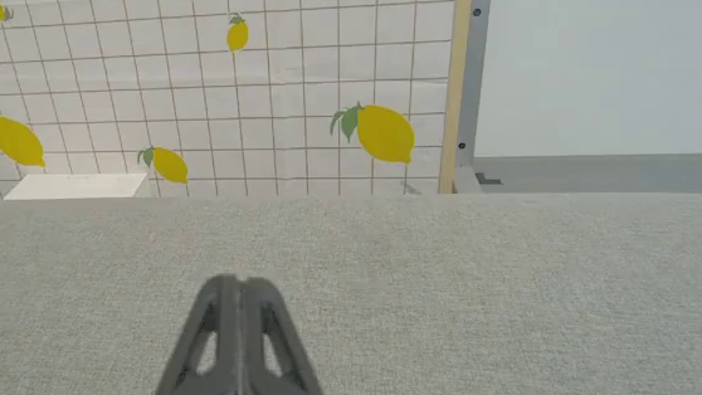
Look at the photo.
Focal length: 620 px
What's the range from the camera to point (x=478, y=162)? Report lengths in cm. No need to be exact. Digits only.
115
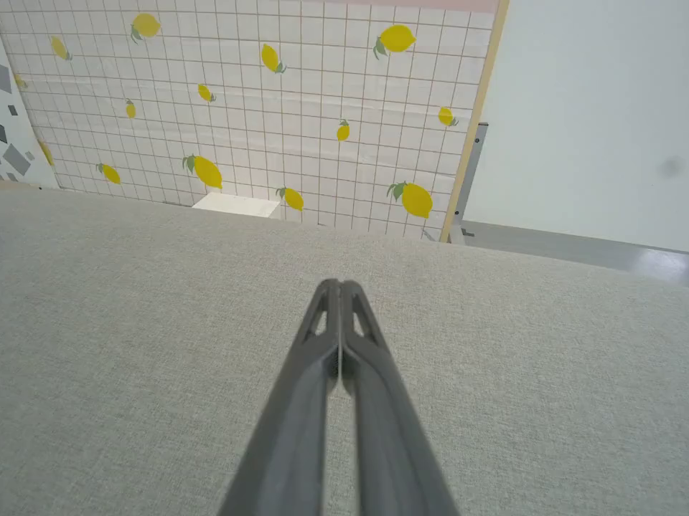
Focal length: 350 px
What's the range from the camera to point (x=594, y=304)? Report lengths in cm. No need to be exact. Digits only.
37
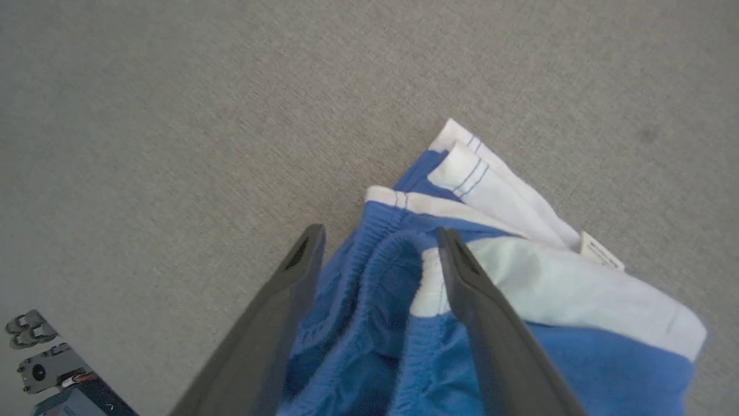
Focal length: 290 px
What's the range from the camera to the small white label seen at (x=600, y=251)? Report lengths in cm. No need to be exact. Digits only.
14
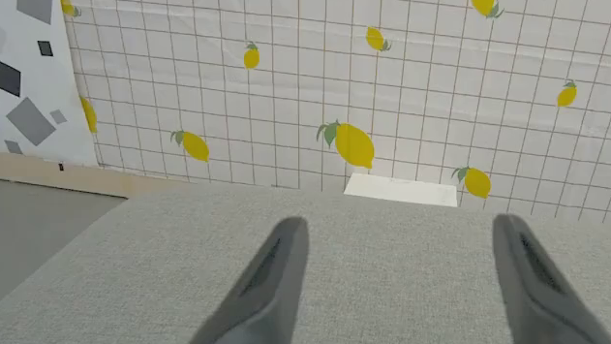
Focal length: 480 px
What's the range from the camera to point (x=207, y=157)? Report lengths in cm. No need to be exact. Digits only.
104
